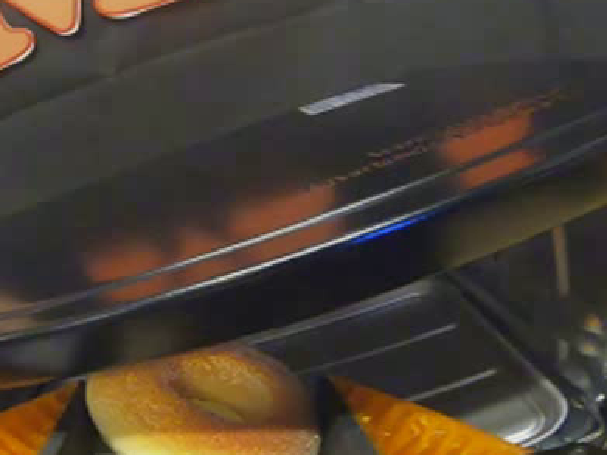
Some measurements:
Check: pixel 137,86 nearer than 100 cm to camera? -> Yep
I want to know how far pixel 430,434 is from pixel 416,10. Answer in centimeters. Answer in a sentence. -> They're about 64.0 cm apart.
Can you estimate how far pixel 61,170 is from pixel 137,86, in centimeters? Answer in a sentence. -> The distance is about 16.6 cm.
Which one is more in the foreground, pixel 103,107 or pixel 79,340? Answer in a sentence. -> Pixel 79,340 is nearer the lens.
Where along the depth axis is pixel 430,434, counting from the camera, in centimeters? Answer in a sentence. -> Pixel 430,434 sits about 10.9 cm away.
how far away is pixel 530,41 from the camera in this shot
Answer in centimeters. Answer in a sentence. -> I'd say 64.2 cm.
